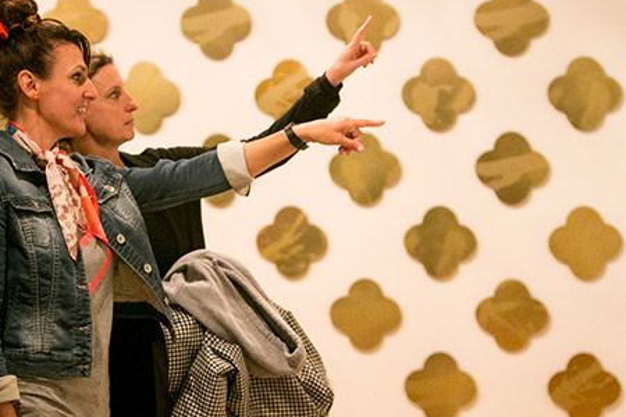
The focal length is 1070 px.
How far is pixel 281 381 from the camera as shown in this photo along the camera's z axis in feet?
6.92

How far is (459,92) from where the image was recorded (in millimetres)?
3113

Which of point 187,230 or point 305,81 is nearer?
point 187,230

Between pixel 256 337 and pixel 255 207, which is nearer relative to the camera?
pixel 256 337

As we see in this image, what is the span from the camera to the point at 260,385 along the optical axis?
210cm

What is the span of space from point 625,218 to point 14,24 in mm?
1884

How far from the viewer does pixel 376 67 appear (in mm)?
3148

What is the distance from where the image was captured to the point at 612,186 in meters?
3.09

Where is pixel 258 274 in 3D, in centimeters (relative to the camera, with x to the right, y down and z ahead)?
(-17, 20, 323)

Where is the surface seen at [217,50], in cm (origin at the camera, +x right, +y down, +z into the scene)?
(-28, -47, 320)

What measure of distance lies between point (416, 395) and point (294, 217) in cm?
64

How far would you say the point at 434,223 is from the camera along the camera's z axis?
3144 mm

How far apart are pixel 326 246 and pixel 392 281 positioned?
22 cm

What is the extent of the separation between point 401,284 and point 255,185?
1.72 ft

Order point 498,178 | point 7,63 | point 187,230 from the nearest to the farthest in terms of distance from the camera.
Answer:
point 7,63, point 187,230, point 498,178

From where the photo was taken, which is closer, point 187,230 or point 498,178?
point 187,230

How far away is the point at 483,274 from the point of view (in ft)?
10.3

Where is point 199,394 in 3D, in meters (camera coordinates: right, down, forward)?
(-0.21, 0.35, 2.01)

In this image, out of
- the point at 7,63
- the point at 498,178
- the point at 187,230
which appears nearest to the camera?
the point at 7,63

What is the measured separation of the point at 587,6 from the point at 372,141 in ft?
2.35

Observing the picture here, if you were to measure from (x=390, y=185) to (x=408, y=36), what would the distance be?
0.44m

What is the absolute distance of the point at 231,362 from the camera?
2019 millimetres

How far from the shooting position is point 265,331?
2.09 m
